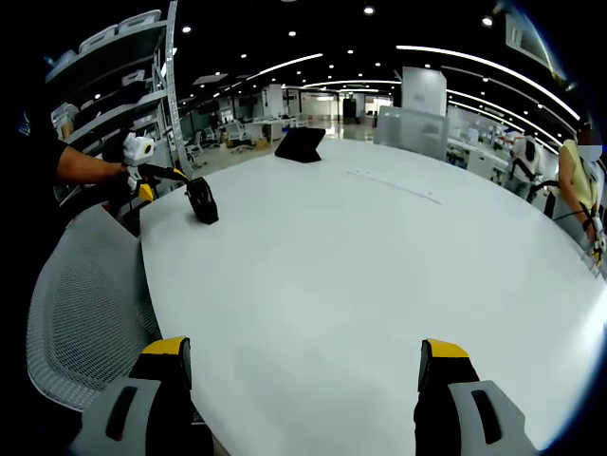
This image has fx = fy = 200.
| est. distance point (266, 125) to point (310, 351) (inches) | 207 |
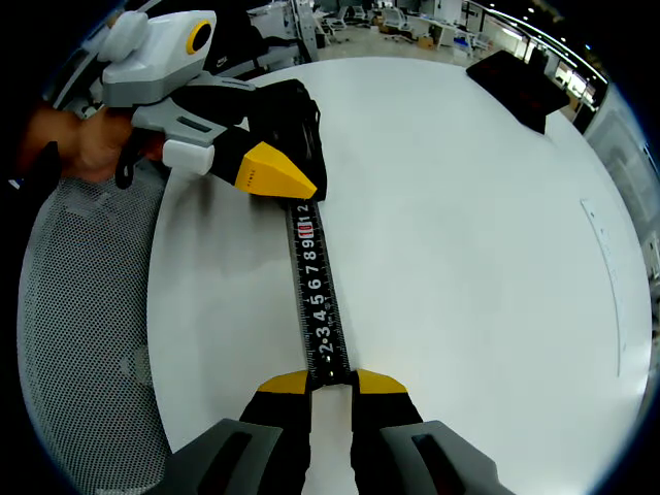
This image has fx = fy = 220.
| est. distance point (324, 447) to point (145, 229) (inches) | 11 |
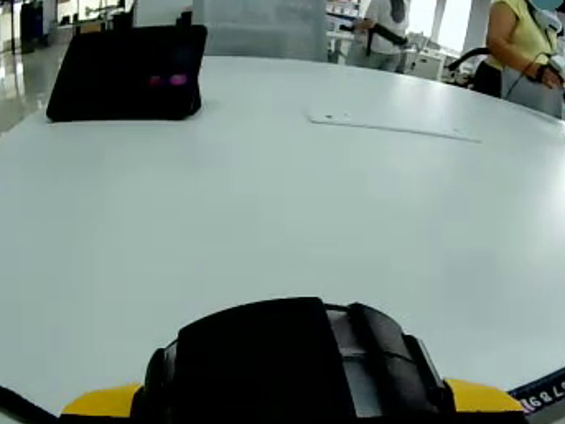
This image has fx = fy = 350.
| est. distance point (531, 10) to point (130, 342) (inches) | 66 |
